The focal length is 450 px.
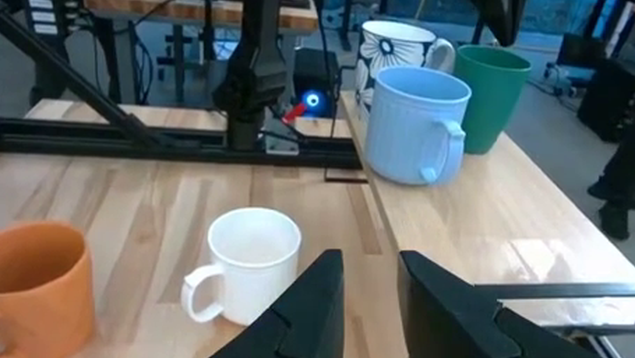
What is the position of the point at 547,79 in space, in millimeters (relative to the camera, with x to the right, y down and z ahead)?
(2136, -924, 4103)

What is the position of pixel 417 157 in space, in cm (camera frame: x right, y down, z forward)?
(8.8, -1.9, 39.1)

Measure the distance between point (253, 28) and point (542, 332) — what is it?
0.59m

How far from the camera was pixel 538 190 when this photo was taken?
44.2 centimetres

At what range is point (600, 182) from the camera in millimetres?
2297

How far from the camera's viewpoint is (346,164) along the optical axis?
2.384 ft

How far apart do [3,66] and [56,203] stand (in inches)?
109.53

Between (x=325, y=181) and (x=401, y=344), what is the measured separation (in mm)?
304

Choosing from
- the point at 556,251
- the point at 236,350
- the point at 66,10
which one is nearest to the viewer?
the point at 236,350

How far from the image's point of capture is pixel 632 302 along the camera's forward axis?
0.31 metres

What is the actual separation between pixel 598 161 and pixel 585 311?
10.000ft

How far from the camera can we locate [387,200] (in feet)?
1.31

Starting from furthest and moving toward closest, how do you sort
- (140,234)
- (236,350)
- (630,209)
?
(630,209) → (140,234) → (236,350)

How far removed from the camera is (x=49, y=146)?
67.0cm

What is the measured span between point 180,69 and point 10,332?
8.641 feet

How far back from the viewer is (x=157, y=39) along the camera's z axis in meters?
3.12

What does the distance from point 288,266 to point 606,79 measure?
12.026ft

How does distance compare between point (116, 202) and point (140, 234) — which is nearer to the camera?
point (140, 234)

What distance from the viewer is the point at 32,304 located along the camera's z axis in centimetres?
34.1

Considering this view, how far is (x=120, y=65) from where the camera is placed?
5.652ft

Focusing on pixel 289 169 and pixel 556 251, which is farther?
pixel 289 169

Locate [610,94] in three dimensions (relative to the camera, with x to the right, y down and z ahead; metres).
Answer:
(2.136, -0.615, 3.193)

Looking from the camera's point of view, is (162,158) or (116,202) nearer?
(116,202)
